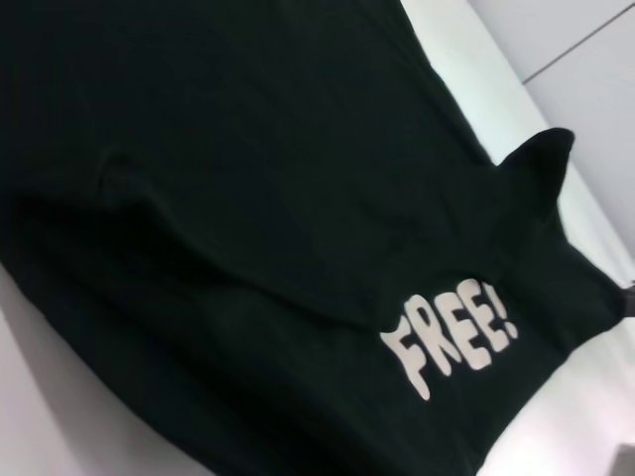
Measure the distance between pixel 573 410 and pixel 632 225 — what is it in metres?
0.484

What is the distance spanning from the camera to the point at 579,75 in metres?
0.858

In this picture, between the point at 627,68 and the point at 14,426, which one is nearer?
the point at 14,426

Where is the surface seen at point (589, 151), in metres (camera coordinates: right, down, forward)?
(0.397, -0.128, 0.869)

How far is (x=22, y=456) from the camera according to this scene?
7.06 inches

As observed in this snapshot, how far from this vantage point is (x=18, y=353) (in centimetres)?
19.5

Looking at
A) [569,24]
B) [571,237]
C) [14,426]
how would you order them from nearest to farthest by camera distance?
[14,426] → [571,237] → [569,24]

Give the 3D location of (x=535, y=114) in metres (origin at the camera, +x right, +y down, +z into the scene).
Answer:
(0.323, -0.183, 0.878)

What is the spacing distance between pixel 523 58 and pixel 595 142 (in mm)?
161

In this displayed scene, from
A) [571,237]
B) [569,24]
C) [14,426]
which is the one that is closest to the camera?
[14,426]

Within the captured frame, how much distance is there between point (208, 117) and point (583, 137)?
0.719 m

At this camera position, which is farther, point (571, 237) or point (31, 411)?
point (571, 237)

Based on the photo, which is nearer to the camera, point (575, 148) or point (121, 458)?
point (121, 458)

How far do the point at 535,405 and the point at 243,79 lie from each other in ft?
0.975

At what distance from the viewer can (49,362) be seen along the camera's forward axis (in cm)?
19.9

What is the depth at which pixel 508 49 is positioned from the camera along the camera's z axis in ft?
2.967

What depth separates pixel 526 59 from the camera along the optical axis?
0.893m

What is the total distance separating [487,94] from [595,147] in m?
0.222

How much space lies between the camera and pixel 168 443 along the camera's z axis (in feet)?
0.707

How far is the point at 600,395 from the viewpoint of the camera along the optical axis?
1.731 ft

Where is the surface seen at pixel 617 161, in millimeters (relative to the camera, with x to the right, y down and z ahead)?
(428, -112, 852)

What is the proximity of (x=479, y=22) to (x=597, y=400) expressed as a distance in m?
0.607

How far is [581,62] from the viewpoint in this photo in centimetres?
85.3
